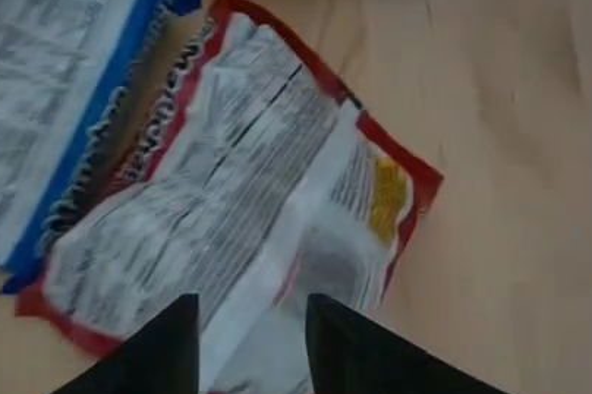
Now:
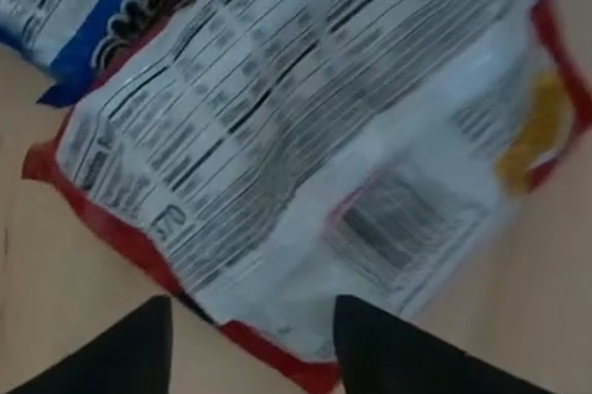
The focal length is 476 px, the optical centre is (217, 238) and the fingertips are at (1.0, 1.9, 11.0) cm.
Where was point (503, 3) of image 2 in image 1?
[332, 120]
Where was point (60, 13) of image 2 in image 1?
[6, 227]
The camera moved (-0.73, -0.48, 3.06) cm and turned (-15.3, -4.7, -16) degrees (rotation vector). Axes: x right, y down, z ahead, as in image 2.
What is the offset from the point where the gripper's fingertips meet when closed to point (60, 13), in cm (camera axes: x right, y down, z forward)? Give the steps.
Match in image 1: (6, 227)
Lens distortion: small, but the shift is too small to rely on once the turn is undone
Depth by eye ≈ 11.8 cm
Right of the camera = (x − centre x) × depth ÷ focal length = (60 − 217) × 11.8 ÷ 476 = -3.9 cm
Down from the camera = (y − centre y) × depth ÷ focal length = (13 − 238) × 11.8 ÷ 476 = -5.6 cm
From the fingertips = (right, down, depth) − fingertips = (-3.9, -5.6, 11.8) − (1.0, 1.9, 11.0) = (-4.9, -7.5, 0.8) cm
If I closed now, would that point be between the fingertips? no
